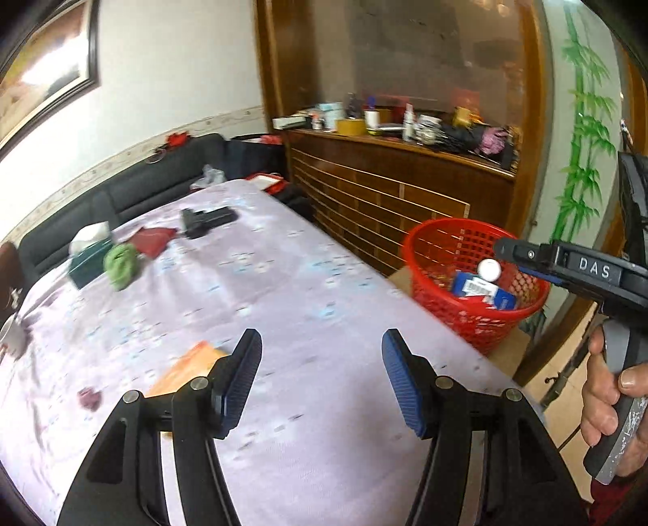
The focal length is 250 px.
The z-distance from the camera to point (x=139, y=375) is 21.3 cm.
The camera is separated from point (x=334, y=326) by 25.8 cm.
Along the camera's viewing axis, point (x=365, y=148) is 70.0 cm out.
